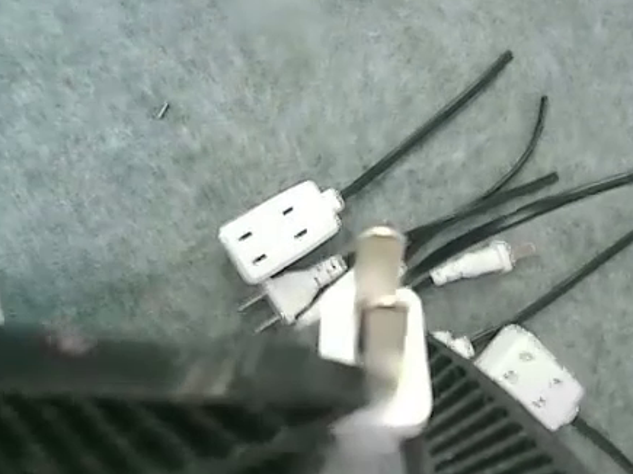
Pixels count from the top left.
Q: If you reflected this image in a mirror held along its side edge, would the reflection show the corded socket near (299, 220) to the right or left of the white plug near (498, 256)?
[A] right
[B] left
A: A
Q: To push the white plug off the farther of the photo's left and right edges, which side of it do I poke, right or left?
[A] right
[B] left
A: A
